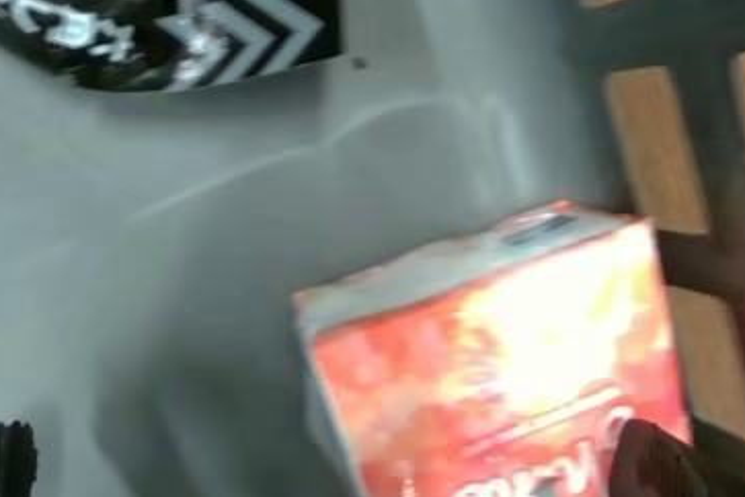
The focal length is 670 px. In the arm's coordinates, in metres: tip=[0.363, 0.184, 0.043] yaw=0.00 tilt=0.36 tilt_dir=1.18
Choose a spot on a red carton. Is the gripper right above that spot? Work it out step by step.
Red carton: pixel (491, 343)
Where the gripper would land: (290, 387)
Offset right in the picture ≈ 0.025 m
Offset up in the picture ≈ 0.017 m
Picture right, in the arm's axes = (cos(yaw), sin(yaw)) = (cos(0.00), sin(0.00)) = (1.000, 0.000)
Picture up, in the arm's axes = (-sin(yaw), cos(yaw)) = (0.000, 1.000)
Move = offset right · picture right + offset up · picture up = 0.025 · (1.000, 0.000) + 0.017 · (0.000, 1.000) = (0.025, 0.017) m
Goal = tip + move = (0.363, 0.184) + (0.025, 0.017) = (0.388, 0.201) m
Distance to move = √(0.025² + 0.017²) = 0.030 m
Lined up (within 0.02 m)? 0.030 ≥ 0.02, so no
